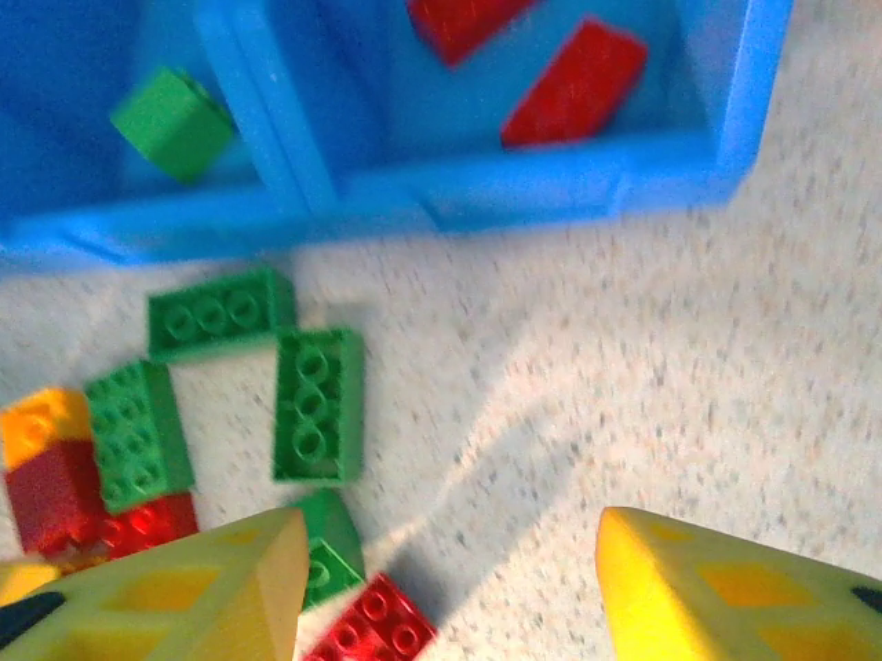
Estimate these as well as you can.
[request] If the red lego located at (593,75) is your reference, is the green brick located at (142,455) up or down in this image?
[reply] down
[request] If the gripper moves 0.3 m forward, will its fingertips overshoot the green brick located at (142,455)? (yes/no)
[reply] yes
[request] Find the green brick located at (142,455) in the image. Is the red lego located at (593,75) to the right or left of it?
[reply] right
